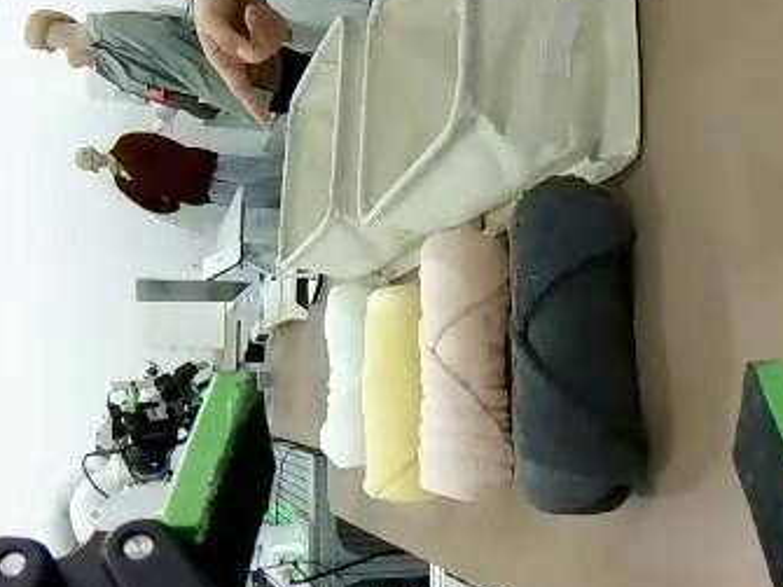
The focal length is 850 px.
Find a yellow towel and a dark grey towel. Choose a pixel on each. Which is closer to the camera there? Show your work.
Yellow towel: at (389, 375), depth: about 79.1 cm
Dark grey towel: at (576, 398), depth: about 48.6 cm
Comparison: 48.6 < 79.1
Answer: dark grey towel
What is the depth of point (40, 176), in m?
4.68
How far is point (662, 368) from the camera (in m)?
0.50
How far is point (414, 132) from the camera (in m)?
0.78
